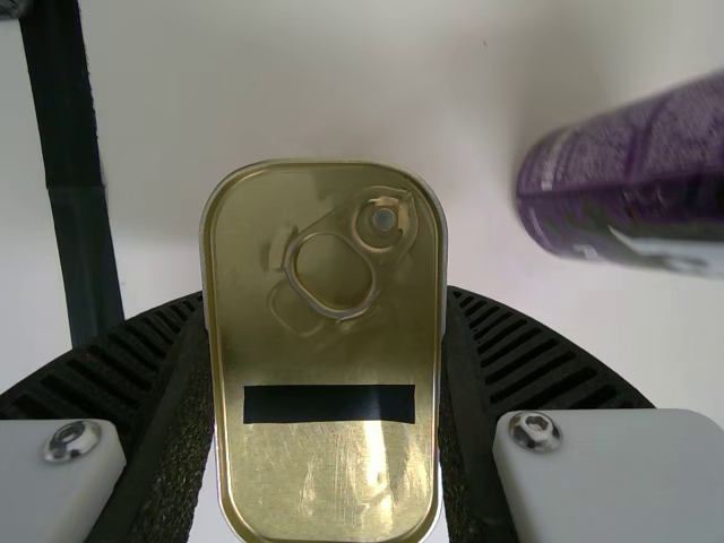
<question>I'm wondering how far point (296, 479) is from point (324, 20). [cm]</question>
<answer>16</answer>
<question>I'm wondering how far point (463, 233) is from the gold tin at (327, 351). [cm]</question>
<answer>10</answer>
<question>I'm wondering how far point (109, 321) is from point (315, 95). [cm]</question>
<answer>12</answer>
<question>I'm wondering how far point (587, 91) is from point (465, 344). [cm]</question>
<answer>15</answer>
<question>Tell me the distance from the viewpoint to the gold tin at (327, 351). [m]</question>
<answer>0.10</answer>
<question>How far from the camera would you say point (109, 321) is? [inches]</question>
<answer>7</answer>
